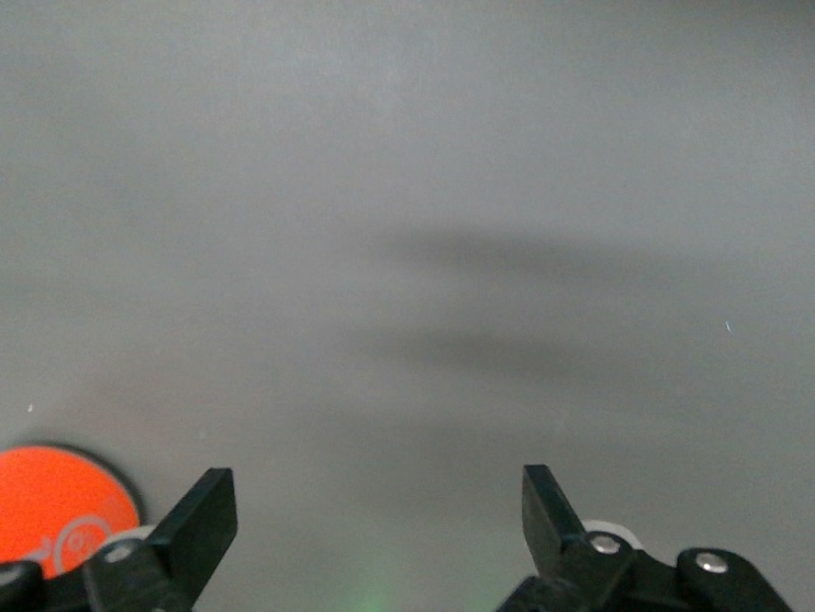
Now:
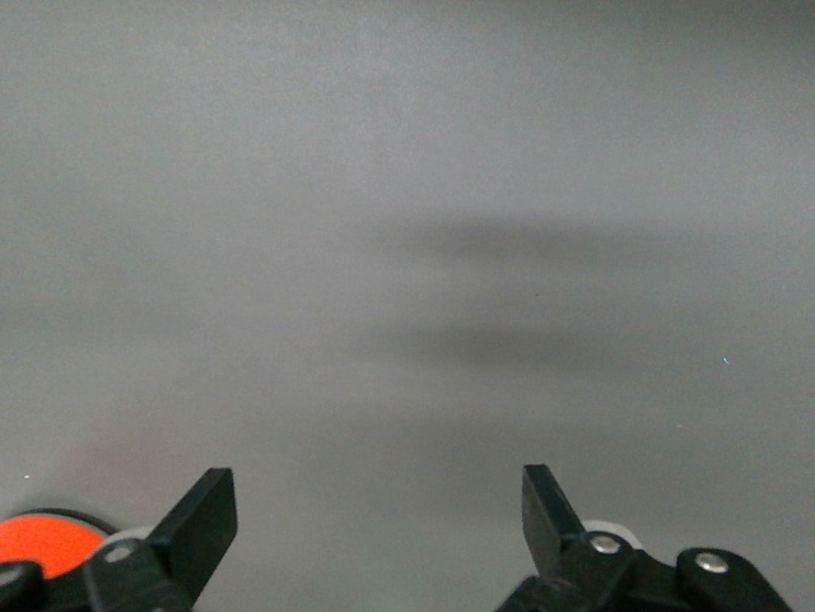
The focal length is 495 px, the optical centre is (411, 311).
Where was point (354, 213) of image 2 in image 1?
[378, 156]
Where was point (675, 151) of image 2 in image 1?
[695, 112]
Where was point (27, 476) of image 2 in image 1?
[29, 408]
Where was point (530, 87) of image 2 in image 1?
[560, 39]
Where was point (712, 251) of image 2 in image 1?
[722, 216]
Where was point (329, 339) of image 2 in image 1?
[343, 283]
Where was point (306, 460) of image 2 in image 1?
[311, 405]
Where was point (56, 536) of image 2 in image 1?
[57, 469]
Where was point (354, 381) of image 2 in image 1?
[365, 327]
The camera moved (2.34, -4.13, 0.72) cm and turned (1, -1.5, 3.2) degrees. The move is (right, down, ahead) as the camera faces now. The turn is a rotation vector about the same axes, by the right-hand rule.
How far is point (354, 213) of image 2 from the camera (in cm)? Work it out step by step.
Match in image 1: (378, 156)
Lens distortion: small
With the camera's turn undone = (378, 156) rotated by (-1, 1.5, -3.2) degrees = (383, 167)
Parallax in y = 167 - 213 = -46 px
Pixels from centre = 167 - 311 = -144 px
Depth = (focal length * move down - pixels from centre * move ahead) / parallax = (495 * (-4.13) - (-144) * 0.72) / (-46) = (-2044.35 - (-103.68)) / (-46) = -1940.67 / (-46) = 42.2 cm
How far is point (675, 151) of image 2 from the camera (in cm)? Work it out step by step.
Match in image 1: (695, 112)
Lens distortion: small
With the camera's turn undone = (695, 112) rotated by (-1, 1.5, -3.2) degrees = (699, 103)
Parallax in y = 103 - 151 = -48 px
Pixels from centre = 103 - 311 = -208 px
Depth = (focal length * move down - pixels from centre * move ahead) / parallax = (495 * (-4.13) - (-208) * 0.72) / (-48) = (-2044.35 - (-149.76)) / (-48) = -1894.59 / (-48) = 39.5 cm
